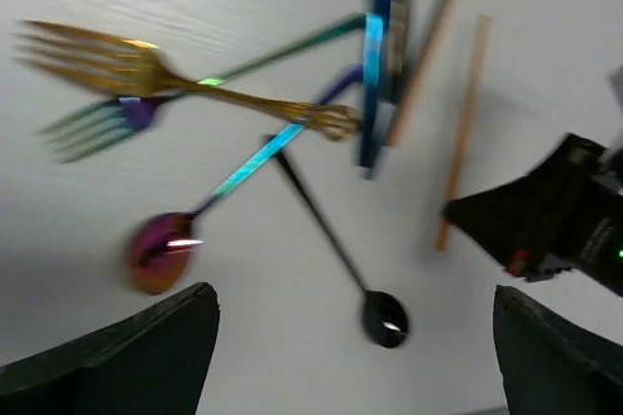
### What is the fingertip distance to the black spoon seen at (384, 315)? (Unit: millimetres) Just the number.
265

### What's the approach-axis offset to the iridescent spoon seen at (166, 248) from the fingertips? (Unit: millimetres) Just the number.
95

### The distance from the gripper fingertips to the gold fork seen at (166, 74) is what? (Unit: millimetres) Just the number.
198

